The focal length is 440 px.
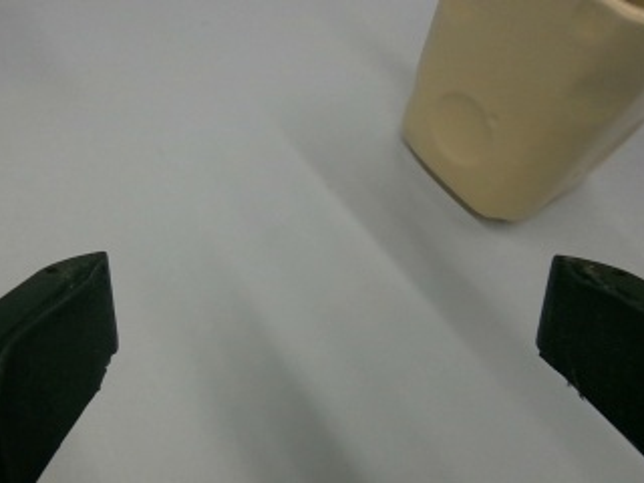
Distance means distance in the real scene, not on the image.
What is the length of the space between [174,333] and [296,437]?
0.066 m

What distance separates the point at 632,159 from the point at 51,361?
285mm

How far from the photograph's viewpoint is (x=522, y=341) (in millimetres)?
192

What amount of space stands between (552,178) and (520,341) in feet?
0.226

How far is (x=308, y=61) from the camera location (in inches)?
10.64

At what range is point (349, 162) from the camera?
0.233 metres

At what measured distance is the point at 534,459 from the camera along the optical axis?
169mm

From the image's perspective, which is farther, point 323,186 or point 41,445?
point 323,186

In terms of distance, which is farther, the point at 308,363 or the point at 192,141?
the point at 192,141

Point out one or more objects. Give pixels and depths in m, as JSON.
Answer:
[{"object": "cup", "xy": [546, 99], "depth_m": 0.155}]

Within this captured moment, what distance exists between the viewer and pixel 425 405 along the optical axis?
0.175 m

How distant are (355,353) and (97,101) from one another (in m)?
0.201

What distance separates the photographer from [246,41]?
0.276 meters

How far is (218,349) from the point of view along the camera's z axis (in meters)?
0.179

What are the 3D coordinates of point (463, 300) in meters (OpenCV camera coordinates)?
(0.062, 0.026, 0.199)

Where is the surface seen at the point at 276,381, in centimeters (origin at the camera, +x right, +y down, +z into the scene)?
(-1.8, 5.6, 17.5)

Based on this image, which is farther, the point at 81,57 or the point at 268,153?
the point at 81,57

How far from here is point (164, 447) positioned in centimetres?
15.9
